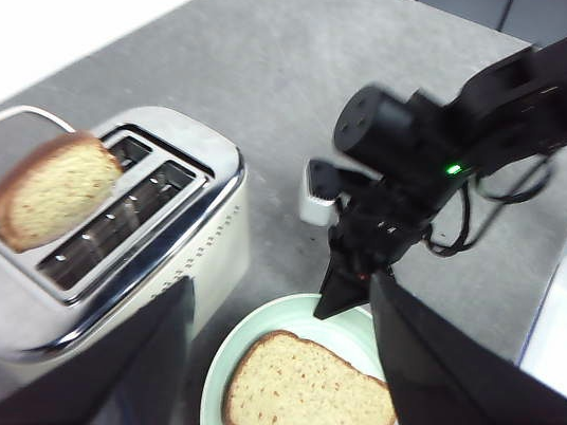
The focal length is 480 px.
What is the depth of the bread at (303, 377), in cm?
45.2
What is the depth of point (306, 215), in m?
0.402
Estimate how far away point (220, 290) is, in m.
0.499
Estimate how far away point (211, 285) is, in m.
0.467
